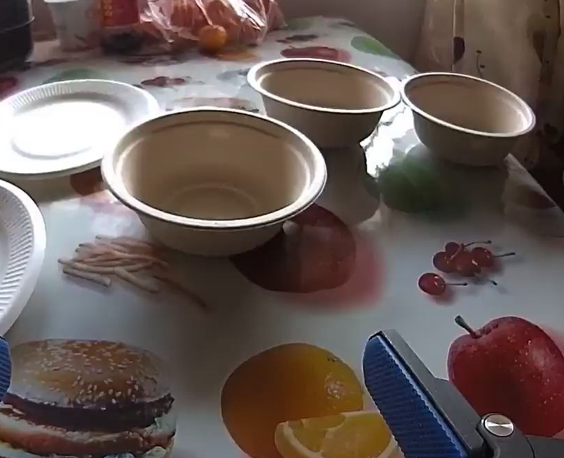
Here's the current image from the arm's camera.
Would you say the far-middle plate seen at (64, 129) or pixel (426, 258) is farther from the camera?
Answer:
Given the far-middle plate seen at (64, 129) and pixel (426, 258), the farther one from the lens is the far-middle plate seen at (64, 129).
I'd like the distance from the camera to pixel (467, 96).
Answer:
The distance from the camera to pixel (467, 96) comes out to 0.388 metres.
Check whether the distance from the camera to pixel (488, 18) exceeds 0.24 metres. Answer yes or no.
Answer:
yes
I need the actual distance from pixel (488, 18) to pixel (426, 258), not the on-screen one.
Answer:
The estimated distance from pixel (426, 258) to pixel (488, 18) is 0.503 metres.
